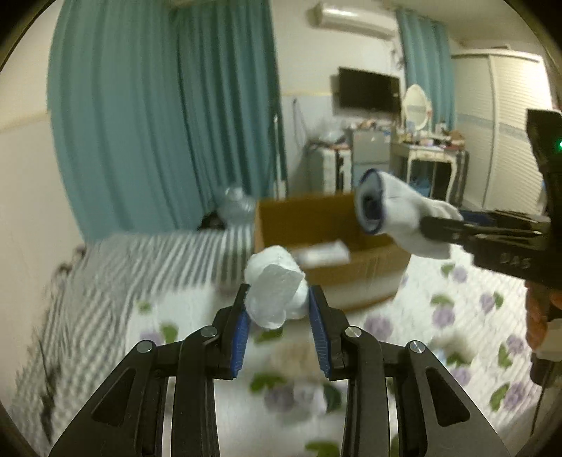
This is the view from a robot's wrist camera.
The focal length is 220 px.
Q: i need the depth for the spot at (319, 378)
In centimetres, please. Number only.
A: 21.7
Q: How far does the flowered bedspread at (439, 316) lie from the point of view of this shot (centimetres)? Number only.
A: 25.3
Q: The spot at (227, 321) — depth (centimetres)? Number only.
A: 9.0
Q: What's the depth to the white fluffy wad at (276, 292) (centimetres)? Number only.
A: 10.5
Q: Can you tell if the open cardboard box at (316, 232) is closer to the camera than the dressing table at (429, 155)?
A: yep
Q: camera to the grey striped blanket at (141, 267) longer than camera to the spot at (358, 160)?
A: nope
